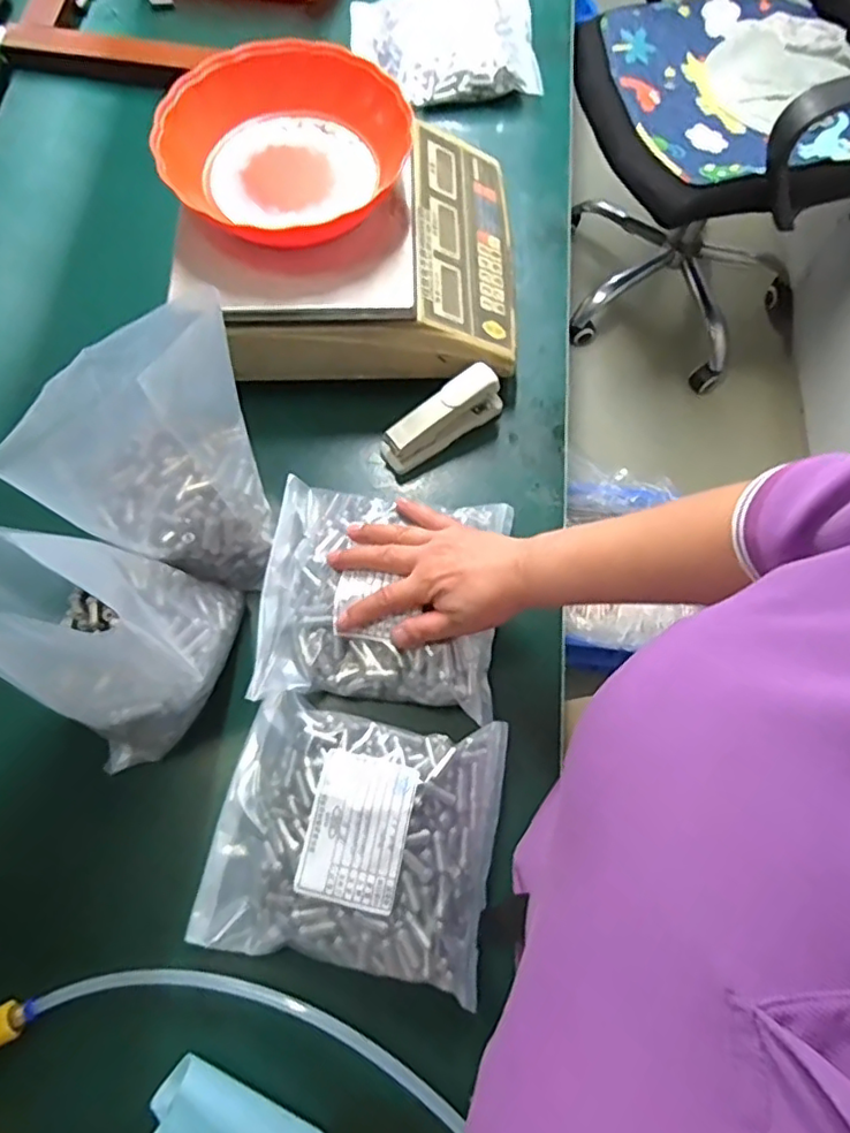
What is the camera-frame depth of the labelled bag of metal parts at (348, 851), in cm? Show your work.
Edges: (215, 825), (491, 865)
Physical size across the line of sight ≈ 20.0 cm
Apparent size = √((491 - 215)² + (865 - 825)²) = 279 px
Focal length ≈ 660 px
Depth = focal length × physical size / apparent size = 660 × 20.0 / 279 = 47.3 cm
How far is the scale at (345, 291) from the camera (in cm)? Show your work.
Edges: (173, 255), (513, 255)
Physical size across the line of sight ≈ 31.5 cm
Apparent size = 513 - 173 = 340 px
Depth = focal length × physical size / apparent size = 660 × 31.5 / 340 = 61.1 cm
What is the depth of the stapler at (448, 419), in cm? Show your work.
Edges: (383, 459), (499, 380)
Physical size across the line of sight ≈ 12.7 cm
Apparent size = √((499 - 383)² + (459 - 380)²) = 140 px
Depth = focal length × physical size / apparent size = 660 × 12.7 / 140 = 59.9 cm
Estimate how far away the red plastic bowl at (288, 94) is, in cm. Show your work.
Edges: (148, 144), (412, 144)
Physical size across the line of sight ≈ 22.6 cm
Apparent size = 412 - 148 = 264 px
Depth = focal length × physical size / apparent size = 660 × 22.6 / 264 = 56.5 cm
